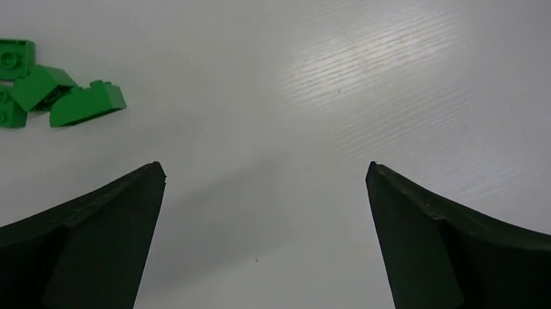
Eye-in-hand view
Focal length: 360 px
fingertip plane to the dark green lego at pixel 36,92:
10.6 cm
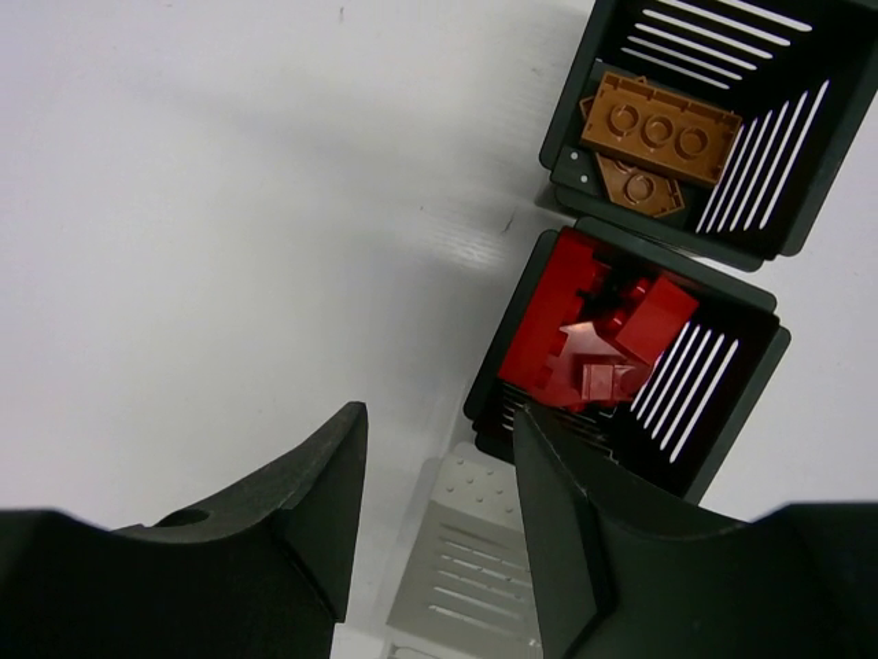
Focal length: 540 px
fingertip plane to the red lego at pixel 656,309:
6.4 cm
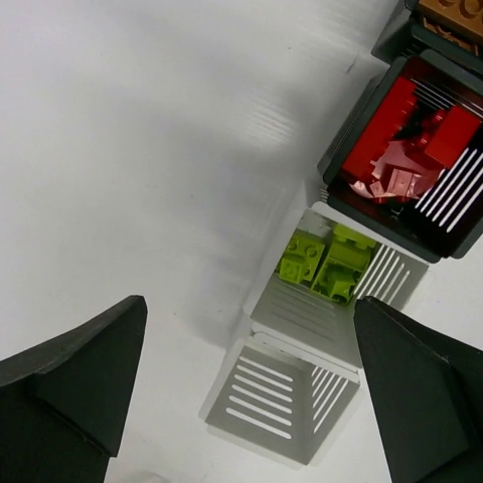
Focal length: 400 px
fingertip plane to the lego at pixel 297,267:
10.6 cm
